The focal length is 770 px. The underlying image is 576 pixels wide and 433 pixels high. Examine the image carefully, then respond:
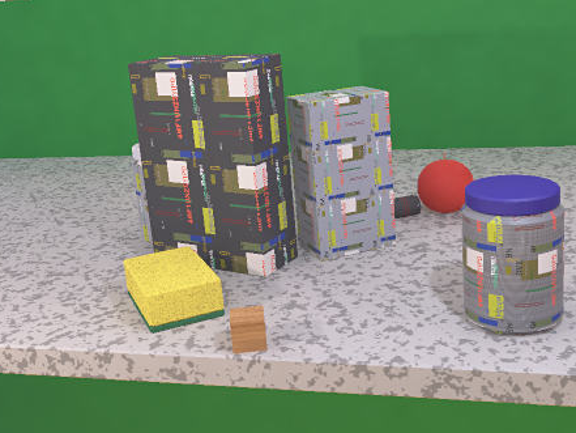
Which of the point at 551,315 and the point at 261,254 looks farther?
the point at 261,254

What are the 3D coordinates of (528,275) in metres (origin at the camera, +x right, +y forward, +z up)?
(0.196, 0.629, -0.048)

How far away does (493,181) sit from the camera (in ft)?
2.197

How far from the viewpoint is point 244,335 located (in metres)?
0.662

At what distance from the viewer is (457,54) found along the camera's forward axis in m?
1.267

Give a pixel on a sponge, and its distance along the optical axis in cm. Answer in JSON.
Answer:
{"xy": [173, 288], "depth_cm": 71.7}

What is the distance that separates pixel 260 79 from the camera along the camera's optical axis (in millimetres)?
784

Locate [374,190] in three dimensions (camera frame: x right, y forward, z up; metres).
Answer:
(0.096, 0.860, 0.029)

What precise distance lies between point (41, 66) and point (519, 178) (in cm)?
107.9

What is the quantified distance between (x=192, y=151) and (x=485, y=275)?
346 mm

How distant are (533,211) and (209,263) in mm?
382

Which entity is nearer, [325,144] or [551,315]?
[551,315]

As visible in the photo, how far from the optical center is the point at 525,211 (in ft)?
2.021

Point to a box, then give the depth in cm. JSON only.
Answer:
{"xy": [217, 158], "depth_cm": 81.5}

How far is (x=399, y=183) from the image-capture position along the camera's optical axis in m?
1.135

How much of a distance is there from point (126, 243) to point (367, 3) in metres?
0.597

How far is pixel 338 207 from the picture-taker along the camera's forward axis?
2.784 ft

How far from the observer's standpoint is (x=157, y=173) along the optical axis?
868 millimetres

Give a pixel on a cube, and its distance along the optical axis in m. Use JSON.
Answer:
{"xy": [248, 330], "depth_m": 0.661}
